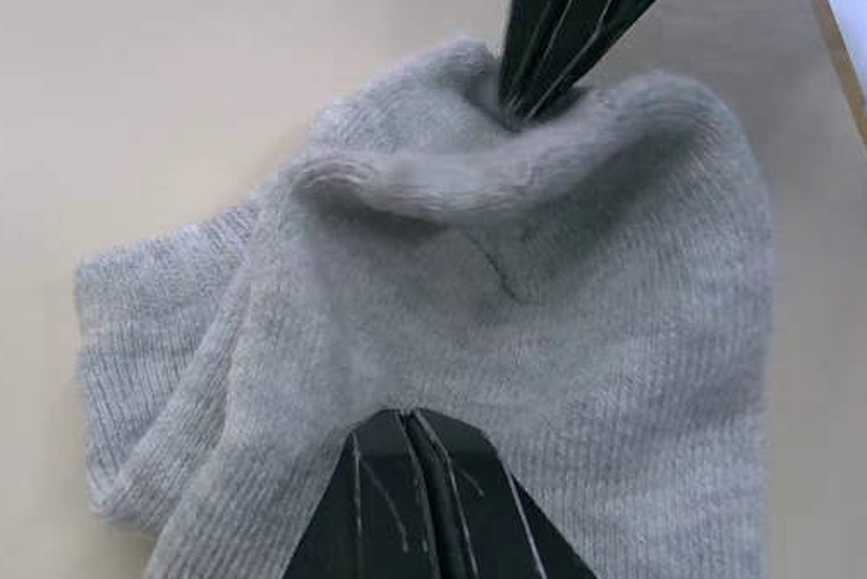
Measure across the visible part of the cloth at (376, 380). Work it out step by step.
Actual size ≈ 9.5 cm
Endpoints: (81, 379), (760, 383)
Size in pixels = √((760 - 81)² + (383 - 379)²) = 679 px
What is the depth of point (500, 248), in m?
0.113
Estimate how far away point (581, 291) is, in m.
0.108
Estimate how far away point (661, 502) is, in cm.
8.9
